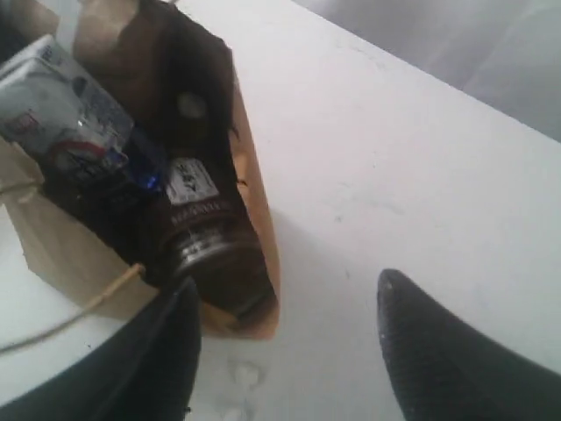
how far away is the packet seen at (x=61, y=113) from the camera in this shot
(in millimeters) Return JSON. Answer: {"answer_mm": 233}
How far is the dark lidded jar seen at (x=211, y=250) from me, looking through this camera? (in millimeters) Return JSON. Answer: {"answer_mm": 250}
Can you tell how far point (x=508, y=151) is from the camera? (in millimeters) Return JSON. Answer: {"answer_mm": 625}
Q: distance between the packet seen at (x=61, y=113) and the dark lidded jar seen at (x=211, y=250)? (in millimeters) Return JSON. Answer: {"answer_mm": 109}
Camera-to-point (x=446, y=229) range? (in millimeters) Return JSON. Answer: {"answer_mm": 542}
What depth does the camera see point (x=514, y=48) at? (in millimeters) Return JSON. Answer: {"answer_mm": 656}
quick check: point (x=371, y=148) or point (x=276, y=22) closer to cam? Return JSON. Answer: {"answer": "point (x=371, y=148)"}
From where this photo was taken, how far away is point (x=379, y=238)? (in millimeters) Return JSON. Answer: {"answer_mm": 520}
